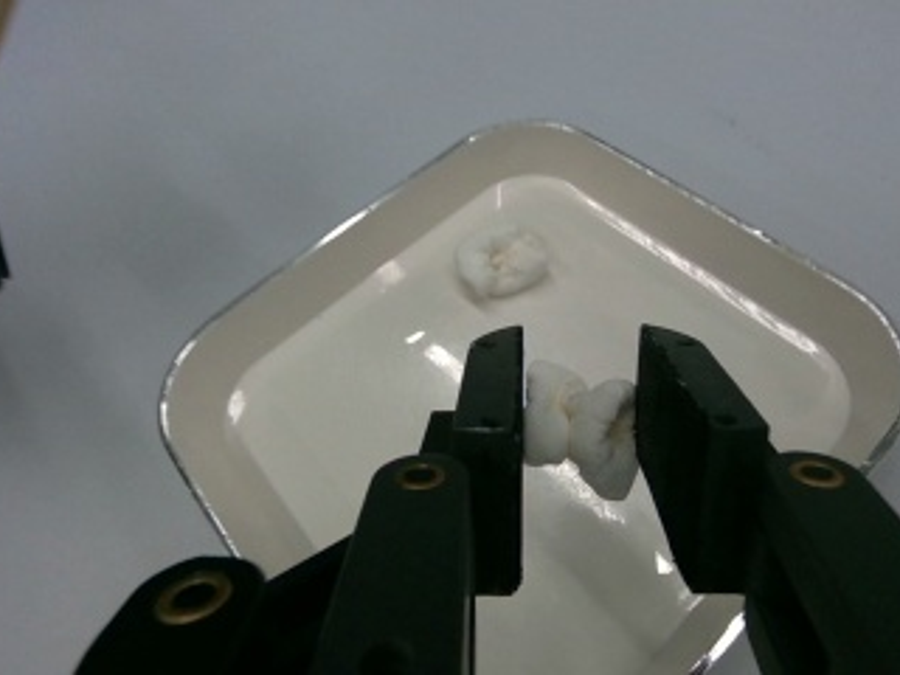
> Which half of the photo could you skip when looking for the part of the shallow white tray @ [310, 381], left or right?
Right.
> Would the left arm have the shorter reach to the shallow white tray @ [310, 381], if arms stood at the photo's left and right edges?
Yes.
